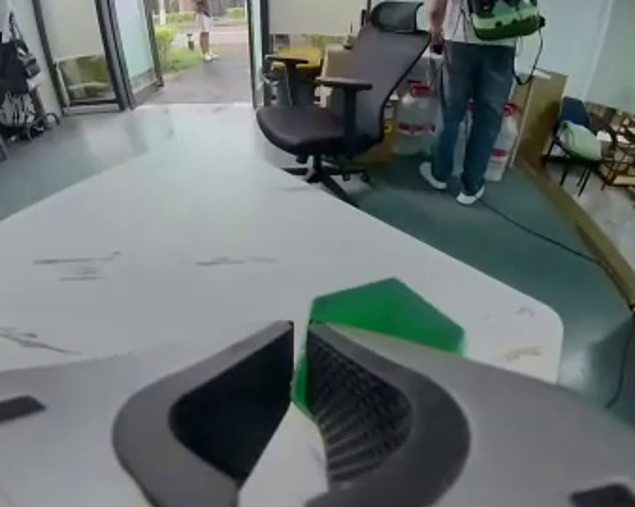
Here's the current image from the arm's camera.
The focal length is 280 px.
1. Which of these is closer to the viewer: pixel (179, 315) or pixel (464, 249)?
pixel (179, 315)
2. Which of these is closer to the viewer: pixel (121, 183) or pixel (157, 240)?
pixel (157, 240)
3. Which of these is closer to the viewer: pixel (72, 125) or pixel (439, 130)?
pixel (439, 130)
4. How much distance separates the camera from pixel (264, 93)? A rough figure will do.
2.4 m
5. What is the true 3D distance from pixel (179, 315) to pixel (464, 249)? A rough figure will do.
1.4 m
